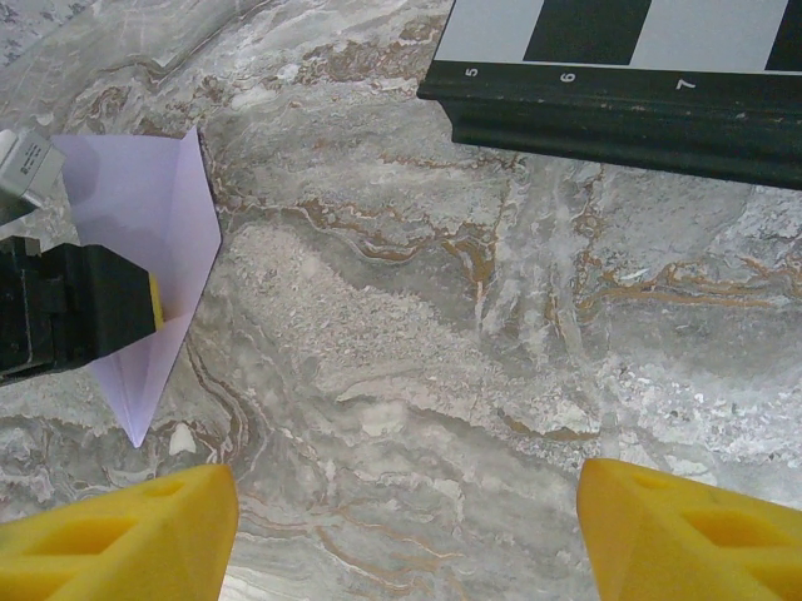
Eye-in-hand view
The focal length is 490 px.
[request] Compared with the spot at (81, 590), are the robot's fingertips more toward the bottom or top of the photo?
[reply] top
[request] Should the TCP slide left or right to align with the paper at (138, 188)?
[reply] left
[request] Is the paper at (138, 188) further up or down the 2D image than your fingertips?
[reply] up
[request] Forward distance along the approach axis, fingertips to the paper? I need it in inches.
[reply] 11.4in
